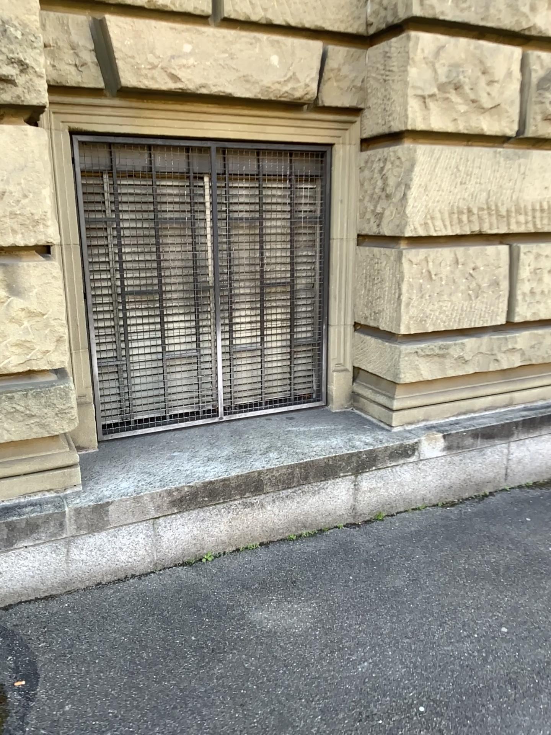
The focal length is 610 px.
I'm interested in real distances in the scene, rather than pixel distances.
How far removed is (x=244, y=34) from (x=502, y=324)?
205 centimetres

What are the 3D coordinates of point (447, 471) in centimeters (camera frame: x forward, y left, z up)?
(339, -97, -62)

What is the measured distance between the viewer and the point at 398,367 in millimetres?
3299

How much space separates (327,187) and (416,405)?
133 centimetres

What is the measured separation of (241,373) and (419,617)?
1685 mm

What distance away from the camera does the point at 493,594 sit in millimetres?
2609

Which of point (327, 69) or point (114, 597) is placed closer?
point (114, 597)

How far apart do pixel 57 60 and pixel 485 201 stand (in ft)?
7.17

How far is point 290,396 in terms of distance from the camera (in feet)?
12.3

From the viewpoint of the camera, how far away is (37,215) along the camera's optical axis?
238 centimetres

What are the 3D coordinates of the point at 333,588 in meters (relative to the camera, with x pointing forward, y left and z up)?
(2.64, -0.26, -1.00)

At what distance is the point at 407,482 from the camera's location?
10.8 feet

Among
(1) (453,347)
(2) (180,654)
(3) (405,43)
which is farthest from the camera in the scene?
(1) (453,347)

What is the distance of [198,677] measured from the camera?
2.12 meters

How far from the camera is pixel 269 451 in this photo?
3.07 metres

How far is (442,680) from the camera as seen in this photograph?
2133mm

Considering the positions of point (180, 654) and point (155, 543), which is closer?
point (180, 654)

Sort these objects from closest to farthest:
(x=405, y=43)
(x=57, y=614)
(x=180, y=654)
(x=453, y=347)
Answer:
(x=180, y=654) < (x=57, y=614) < (x=405, y=43) < (x=453, y=347)

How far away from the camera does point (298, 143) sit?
3.27m

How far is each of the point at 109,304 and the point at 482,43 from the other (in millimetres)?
2299

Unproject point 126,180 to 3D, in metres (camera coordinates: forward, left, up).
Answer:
(3.02, 0.74, 0.89)

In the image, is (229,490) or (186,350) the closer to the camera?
(229,490)

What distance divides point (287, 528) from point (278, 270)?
1460 mm
